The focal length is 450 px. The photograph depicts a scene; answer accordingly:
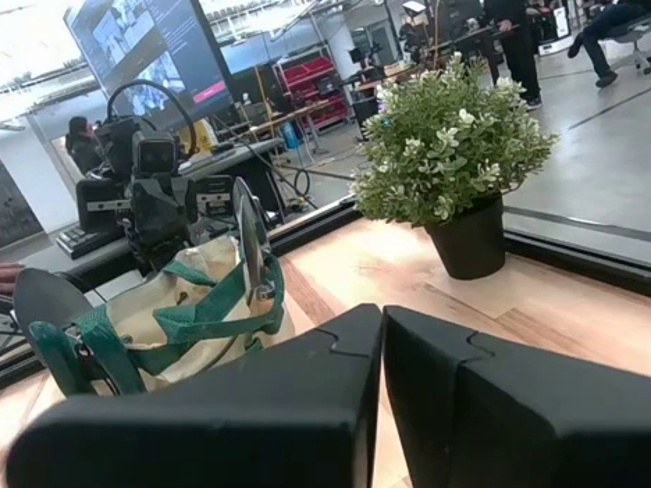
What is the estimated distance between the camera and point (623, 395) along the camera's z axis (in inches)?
2.14

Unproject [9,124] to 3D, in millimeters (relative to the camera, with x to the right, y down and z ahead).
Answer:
(-3082, -1165, 4472)

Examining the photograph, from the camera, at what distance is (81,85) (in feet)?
15.000

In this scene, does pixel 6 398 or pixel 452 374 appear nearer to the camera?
pixel 452 374

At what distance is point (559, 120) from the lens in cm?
435.3

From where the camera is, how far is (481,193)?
1.365 ft

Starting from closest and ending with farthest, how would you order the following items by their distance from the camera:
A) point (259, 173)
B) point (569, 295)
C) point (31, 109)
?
point (569, 295)
point (259, 173)
point (31, 109)

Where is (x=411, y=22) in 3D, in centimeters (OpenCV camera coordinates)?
(86.5, -223.2, 454.7)

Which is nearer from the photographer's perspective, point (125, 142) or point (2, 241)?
point (125, 142)

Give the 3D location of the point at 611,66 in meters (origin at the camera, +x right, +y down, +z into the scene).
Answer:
(3.301, -2.055, 5.105)

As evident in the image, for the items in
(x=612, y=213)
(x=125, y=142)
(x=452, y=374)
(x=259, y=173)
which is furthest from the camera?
(x=612, y=213)

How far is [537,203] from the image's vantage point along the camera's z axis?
9.434 feet

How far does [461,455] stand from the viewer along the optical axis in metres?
0.071

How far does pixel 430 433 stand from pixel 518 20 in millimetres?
5083

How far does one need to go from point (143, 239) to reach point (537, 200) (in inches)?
109.05

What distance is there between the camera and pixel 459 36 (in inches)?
173.90

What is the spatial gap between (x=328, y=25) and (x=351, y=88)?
675mm

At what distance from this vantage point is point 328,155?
507.1cm

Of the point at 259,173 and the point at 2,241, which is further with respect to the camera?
the point at 2,241

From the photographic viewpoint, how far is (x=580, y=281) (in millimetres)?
408

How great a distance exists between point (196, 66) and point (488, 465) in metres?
1.118

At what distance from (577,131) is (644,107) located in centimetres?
57.7

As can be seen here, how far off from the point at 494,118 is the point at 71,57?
204.03 inches
